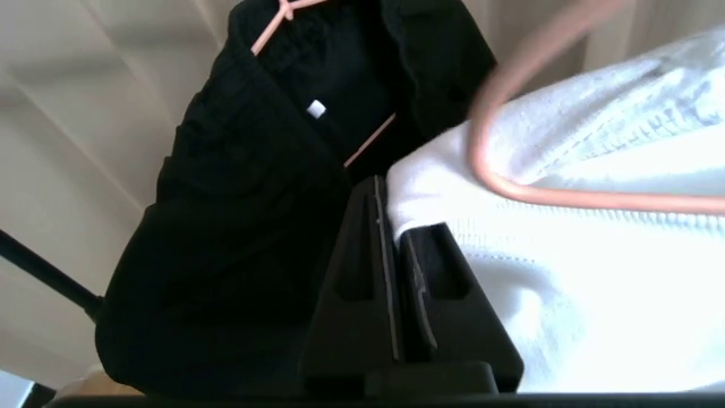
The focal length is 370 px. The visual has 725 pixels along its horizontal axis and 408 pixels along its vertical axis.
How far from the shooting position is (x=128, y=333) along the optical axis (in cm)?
20.4

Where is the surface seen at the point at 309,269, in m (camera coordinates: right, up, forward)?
(-0.036, -0.048, 0.267)

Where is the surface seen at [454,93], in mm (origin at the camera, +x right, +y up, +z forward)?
(97, 112, 372)

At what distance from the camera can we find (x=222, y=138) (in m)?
0.218

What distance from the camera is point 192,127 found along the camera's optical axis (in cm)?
21.1

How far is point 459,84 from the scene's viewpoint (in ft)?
1.248

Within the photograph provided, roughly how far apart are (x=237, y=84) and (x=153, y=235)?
98 millimetres

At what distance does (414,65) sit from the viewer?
317mm

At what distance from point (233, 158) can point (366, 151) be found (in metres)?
0.144

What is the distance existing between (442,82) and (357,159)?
112 millimetres

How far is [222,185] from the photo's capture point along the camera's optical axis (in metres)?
0.224

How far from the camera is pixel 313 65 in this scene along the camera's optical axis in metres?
0.294

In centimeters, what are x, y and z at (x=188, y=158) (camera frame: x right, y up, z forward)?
(-9.8, 2.6, 21.1)

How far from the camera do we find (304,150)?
0.240 m

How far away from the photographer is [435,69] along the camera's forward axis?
0.342 m

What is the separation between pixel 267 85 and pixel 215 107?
0.033 m

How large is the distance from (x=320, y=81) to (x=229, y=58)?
0.105 meters
